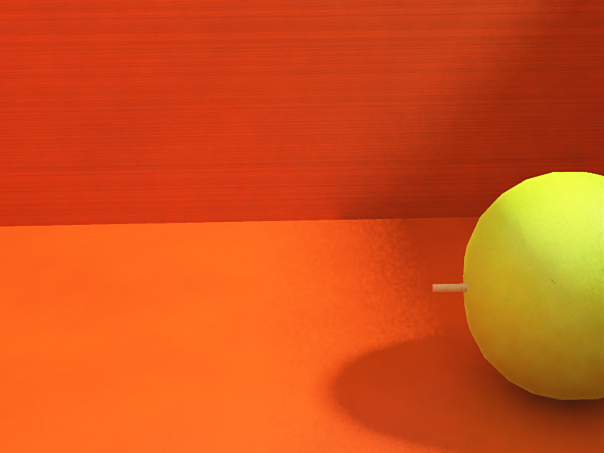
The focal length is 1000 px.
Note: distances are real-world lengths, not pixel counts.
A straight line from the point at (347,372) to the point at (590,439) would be 8cm long.
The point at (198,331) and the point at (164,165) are 11cm apart.
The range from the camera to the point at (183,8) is 41cm.
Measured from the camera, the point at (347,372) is 32cm away.
